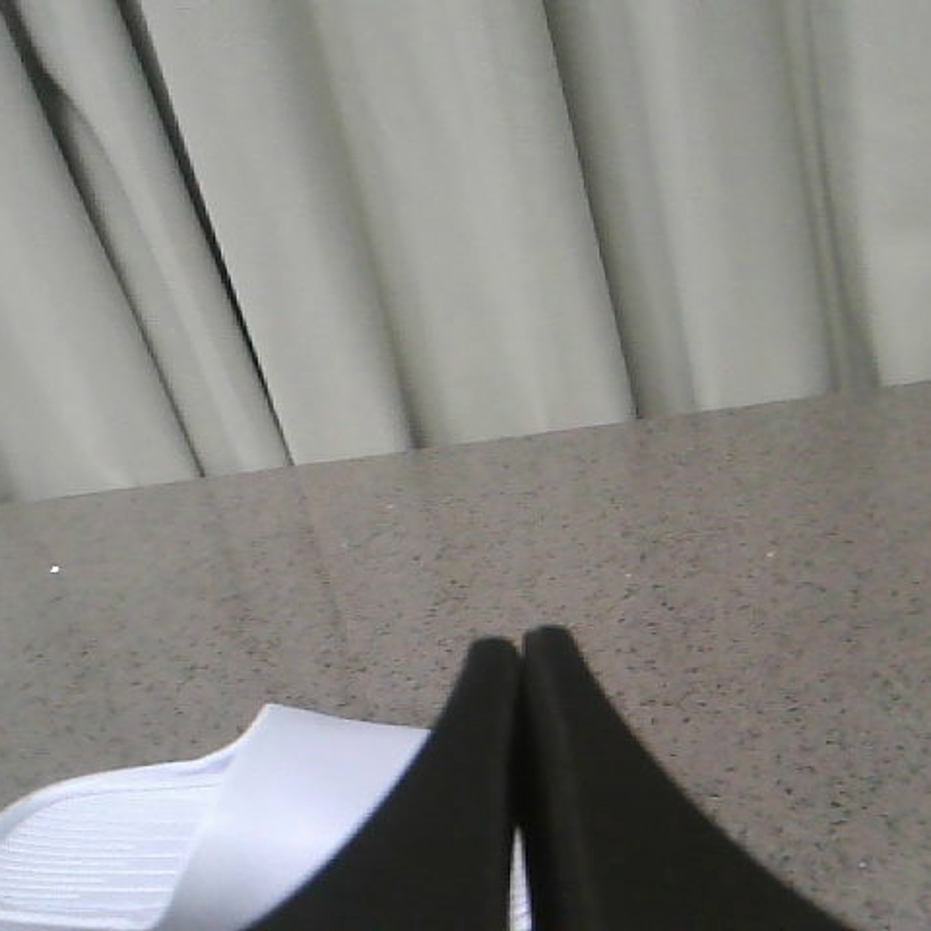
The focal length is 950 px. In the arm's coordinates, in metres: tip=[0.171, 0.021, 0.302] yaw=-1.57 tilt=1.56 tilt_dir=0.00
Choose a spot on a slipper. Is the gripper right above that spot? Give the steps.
Slipper: at (148, 825)
Going straight down, the gripper lands: below the image
Gap right in the image ≈ -0.174 m
Gap up in the image ≈ 0.189 m
Image right, in the arm's axes = (cos(yaw), sin(yaw)) = (cos(-1.57), sin(-1.57)) = (0.001, -1.000)
Image up, in the arm's axes = (-sin(yaw), cos(yaw)) = (1.000, 0.001)
Move = gap right × image right + gap up × image up = -0.174 × (0.001, -1.000) + 0.189 × (1.000, 0.001) = (0.189, 0.174) m
Target = tip + move = (0.171, 0.021) + (0.189, 0.174) = (0.360, 0.195) m
Distance to move = √(0.189² + 0.174²) = 0.257 m
Lined up (within 0.02 m)? 0.257 ≥ 0.02, so no
